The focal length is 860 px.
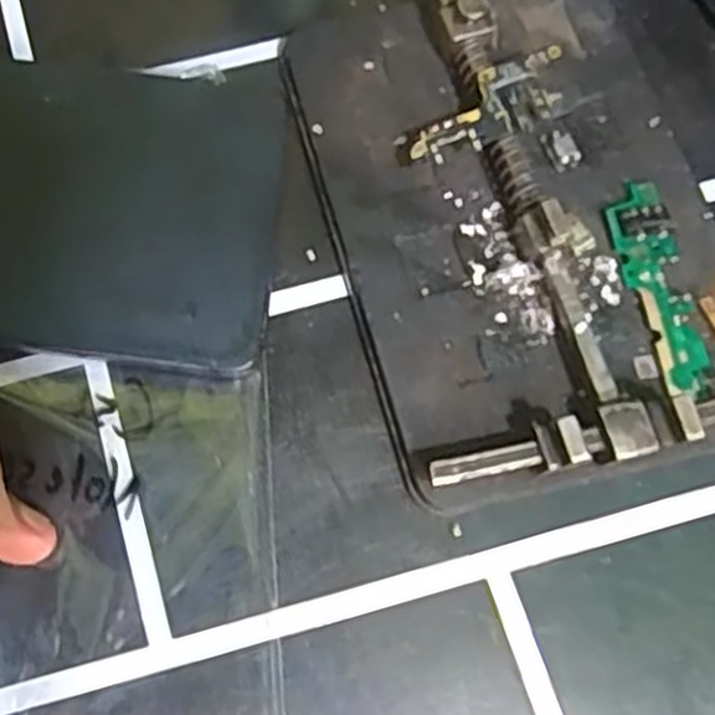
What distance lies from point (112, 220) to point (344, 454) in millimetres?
79

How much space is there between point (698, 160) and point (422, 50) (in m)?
0.077

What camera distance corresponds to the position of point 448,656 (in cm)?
19.8

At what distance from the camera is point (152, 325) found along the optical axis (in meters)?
0.194

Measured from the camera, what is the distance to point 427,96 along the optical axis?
224 millimetres

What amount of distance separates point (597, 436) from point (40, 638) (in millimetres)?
129

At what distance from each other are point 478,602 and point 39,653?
0.097 meters

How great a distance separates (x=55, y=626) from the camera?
0.186m

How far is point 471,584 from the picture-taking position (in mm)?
203

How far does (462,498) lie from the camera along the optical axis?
20.0 centimetres

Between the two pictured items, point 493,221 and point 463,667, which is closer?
point 463,667

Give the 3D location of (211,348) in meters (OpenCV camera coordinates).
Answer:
(-0.034, -0.002, 0.197)

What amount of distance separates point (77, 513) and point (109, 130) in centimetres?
9.4

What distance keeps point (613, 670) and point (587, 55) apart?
0.150m

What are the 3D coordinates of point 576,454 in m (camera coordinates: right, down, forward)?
(0.043, 0.019, 0.190)

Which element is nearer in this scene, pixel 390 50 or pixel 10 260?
pixel 10 260

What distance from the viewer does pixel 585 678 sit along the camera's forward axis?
0.202m

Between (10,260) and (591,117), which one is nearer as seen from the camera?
(10,260)

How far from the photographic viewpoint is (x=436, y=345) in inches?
8.21

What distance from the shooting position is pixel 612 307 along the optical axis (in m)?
0.216

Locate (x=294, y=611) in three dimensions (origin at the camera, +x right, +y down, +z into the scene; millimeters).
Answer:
(-15, 55, 195)
